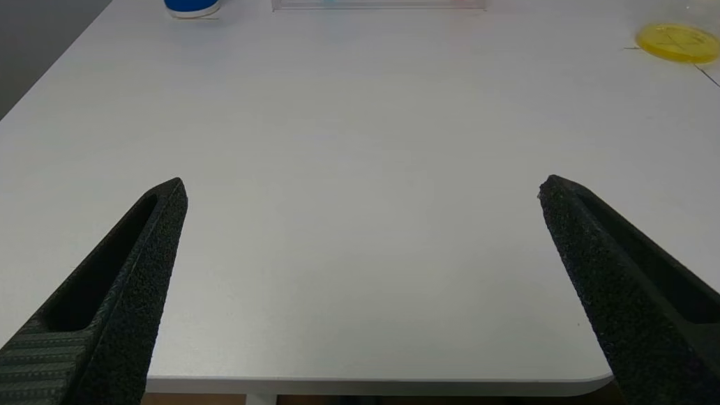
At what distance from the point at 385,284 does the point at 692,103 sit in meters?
0.329

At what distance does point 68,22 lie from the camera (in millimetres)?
711

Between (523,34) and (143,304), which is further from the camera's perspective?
(523,34)

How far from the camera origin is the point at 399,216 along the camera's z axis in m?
0.290

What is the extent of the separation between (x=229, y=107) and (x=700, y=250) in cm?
34.5

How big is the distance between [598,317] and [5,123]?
0.435 metres

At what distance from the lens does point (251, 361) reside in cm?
21.8

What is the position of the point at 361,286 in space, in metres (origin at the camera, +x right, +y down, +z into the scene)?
(0.001, 0.047, 0.251)

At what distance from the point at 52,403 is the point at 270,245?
211 millimetres

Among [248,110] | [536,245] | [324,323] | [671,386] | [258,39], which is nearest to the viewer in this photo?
[671,386]

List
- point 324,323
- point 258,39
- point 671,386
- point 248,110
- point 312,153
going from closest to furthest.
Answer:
point 671,386
point 324,323
point 312,153
point 248,110
point 258,39

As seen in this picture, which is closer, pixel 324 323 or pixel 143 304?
pixel 143 304

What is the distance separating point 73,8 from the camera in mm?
692

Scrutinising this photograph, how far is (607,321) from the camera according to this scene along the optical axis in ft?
0.311

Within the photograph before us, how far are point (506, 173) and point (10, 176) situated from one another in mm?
354

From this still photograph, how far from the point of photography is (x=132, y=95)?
0.383m

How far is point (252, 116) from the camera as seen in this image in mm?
366

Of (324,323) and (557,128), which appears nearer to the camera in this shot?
(324,323)

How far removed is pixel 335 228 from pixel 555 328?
0.437ft

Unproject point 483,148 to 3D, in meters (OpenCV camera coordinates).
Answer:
(0.092, -0.041, 0.343)

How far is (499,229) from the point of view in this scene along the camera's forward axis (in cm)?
28.4

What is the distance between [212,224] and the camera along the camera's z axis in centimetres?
27.9

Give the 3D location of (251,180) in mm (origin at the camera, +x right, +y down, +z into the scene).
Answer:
(-76, -15, 310)
